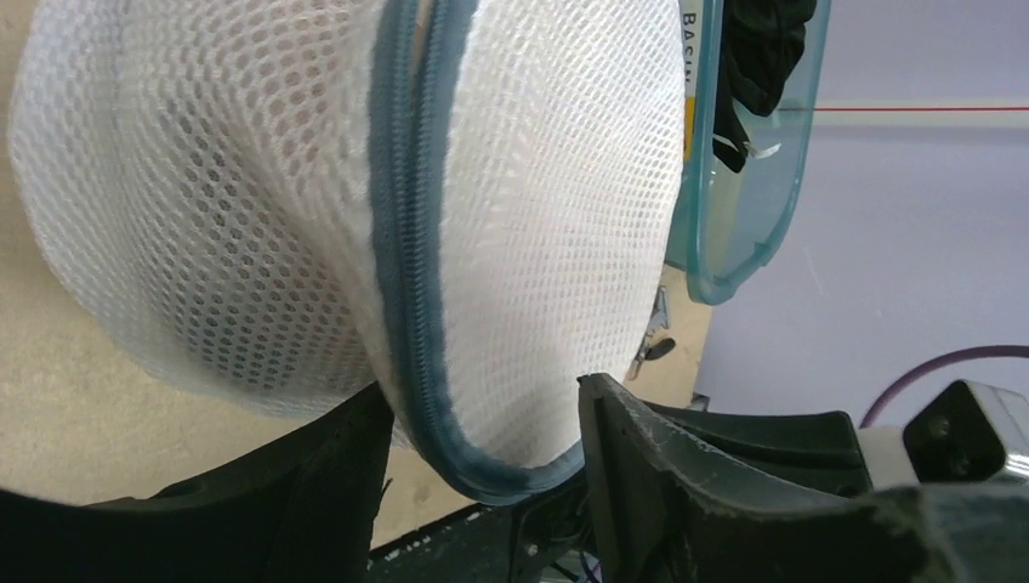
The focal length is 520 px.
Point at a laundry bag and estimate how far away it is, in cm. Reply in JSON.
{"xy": [348, 194], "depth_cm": 9.0}
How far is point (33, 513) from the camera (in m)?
0.038
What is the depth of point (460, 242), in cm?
10.6
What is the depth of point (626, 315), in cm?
18.4
